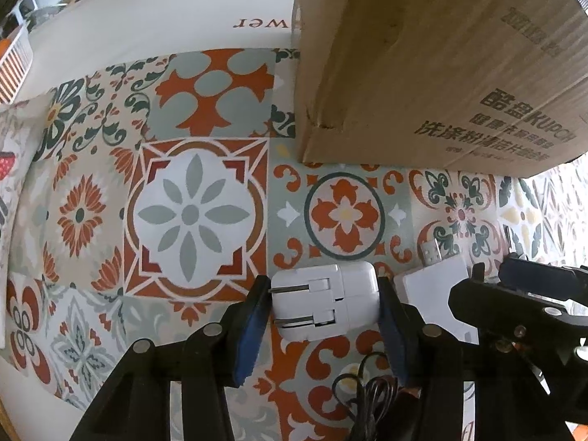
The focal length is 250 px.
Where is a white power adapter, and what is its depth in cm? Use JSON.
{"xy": [316, 302], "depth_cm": 9.6}
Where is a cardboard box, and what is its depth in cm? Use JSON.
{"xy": [444, 53], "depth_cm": 6.0}
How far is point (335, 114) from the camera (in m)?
0.099
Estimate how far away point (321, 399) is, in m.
0.124
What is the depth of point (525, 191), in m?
0.200
